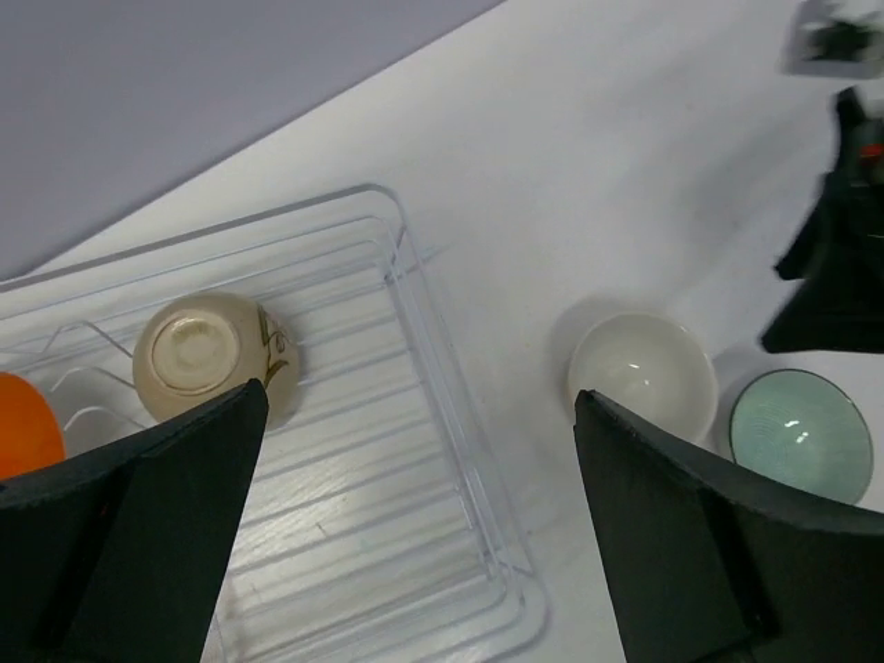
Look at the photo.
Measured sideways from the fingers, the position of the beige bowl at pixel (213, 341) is 15 cm left.
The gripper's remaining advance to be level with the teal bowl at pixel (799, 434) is 14 cm.
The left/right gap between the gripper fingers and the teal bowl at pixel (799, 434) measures 30 cm right.
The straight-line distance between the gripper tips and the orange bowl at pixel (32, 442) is 31 cm.
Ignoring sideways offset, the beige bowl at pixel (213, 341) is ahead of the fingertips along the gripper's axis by 14 cm.
